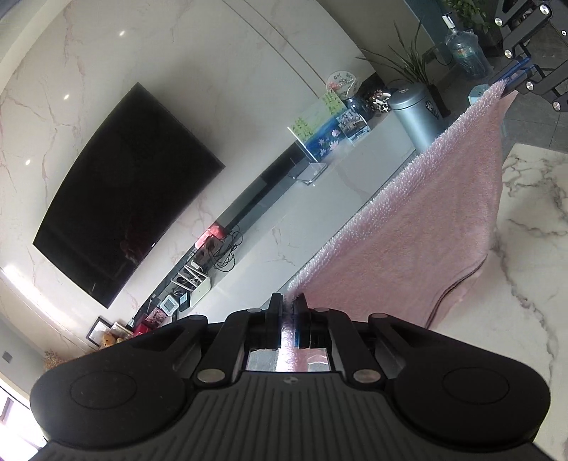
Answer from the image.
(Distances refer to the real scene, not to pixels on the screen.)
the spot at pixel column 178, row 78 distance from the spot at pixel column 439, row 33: 2.07 metres.
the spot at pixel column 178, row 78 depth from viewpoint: 1.22 metres.
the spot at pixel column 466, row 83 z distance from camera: 1.48 metres.
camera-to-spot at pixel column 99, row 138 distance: 1.10 metres.
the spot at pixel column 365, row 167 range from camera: 1.41 metres.
